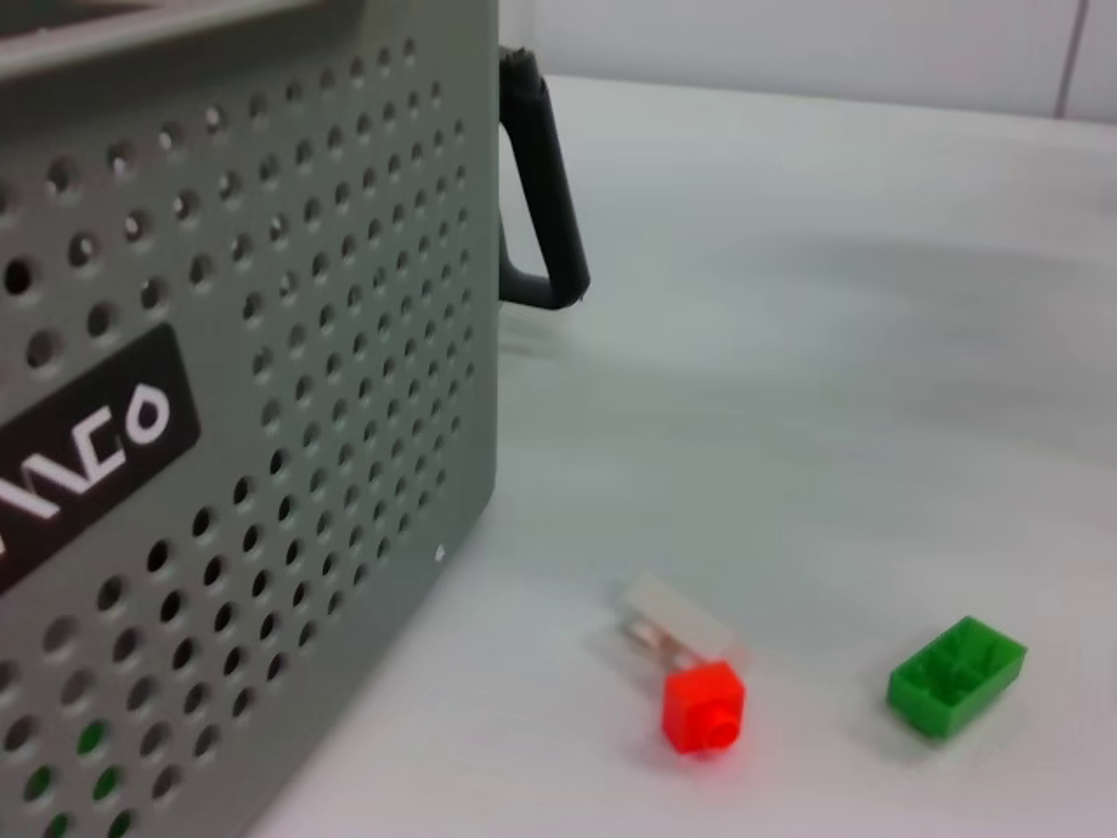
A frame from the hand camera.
the block at (952, 680) long side (mm) = 32
the block at (952, 680) depth value (mm) = 243
